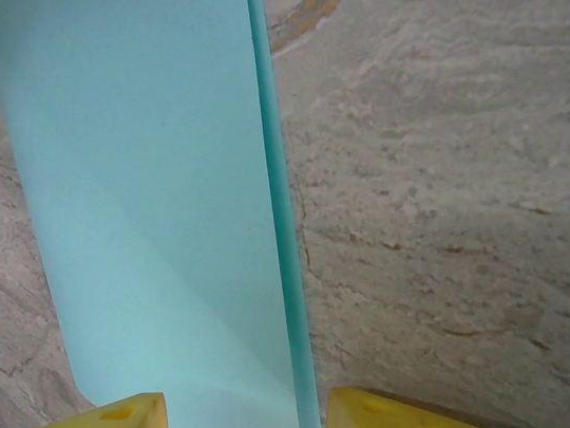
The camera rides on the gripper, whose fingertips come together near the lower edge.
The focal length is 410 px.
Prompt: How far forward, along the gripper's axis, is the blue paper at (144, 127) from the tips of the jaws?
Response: 0.040 meters

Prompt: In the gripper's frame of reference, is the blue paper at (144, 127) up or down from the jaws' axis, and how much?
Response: 0.056 meters up

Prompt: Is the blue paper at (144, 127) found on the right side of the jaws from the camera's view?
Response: No

